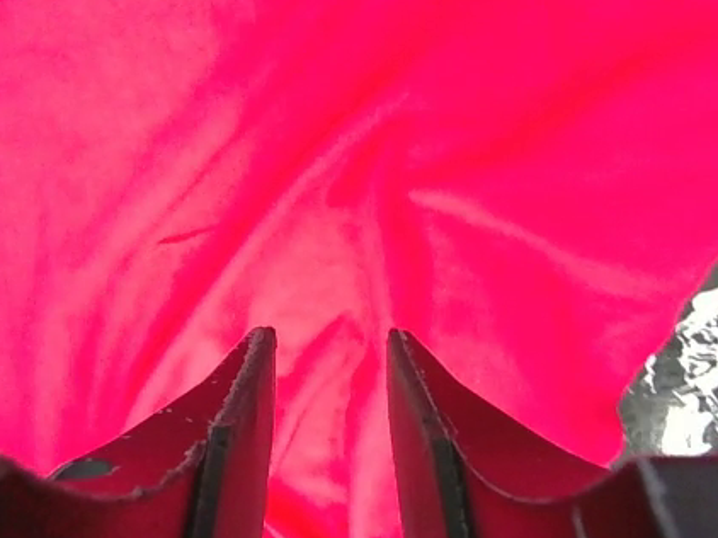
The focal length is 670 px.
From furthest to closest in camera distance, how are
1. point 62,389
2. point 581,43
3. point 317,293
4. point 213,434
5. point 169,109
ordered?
point 62,389
point 317,293
point 169,109
point 581,43
point 213,434

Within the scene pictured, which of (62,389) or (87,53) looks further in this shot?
(62,389)

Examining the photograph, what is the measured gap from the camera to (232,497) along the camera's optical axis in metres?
0.088

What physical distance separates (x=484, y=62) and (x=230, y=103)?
8.7 cm

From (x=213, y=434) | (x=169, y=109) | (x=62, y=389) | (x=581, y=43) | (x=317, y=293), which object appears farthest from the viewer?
(x=62, y=389)

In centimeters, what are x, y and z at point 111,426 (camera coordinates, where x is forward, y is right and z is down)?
(30.0, -11.3, 7.2)

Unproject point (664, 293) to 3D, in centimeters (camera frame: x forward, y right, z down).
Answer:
(24.4, 11.1, 0.9)

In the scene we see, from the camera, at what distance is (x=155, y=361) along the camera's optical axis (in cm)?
28.0

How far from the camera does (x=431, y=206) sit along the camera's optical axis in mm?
239

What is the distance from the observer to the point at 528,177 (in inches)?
9.10

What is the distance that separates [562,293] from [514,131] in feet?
0.212

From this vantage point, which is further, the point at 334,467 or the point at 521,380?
the point at 334,467

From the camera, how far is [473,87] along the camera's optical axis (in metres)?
0.221

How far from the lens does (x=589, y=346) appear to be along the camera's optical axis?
0.259 meters

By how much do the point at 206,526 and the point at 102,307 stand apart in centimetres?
21.9

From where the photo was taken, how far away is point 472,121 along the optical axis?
0.739 feet

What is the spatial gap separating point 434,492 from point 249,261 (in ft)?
0.610

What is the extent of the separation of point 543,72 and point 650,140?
42 millimetres

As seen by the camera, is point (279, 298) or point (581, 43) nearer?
point (581, 43)

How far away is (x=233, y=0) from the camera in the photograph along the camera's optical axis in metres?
0.215

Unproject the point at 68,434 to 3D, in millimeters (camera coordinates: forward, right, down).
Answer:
(307, -136, 78)

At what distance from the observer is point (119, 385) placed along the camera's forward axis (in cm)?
28.9

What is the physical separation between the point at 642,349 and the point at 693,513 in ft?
0.802
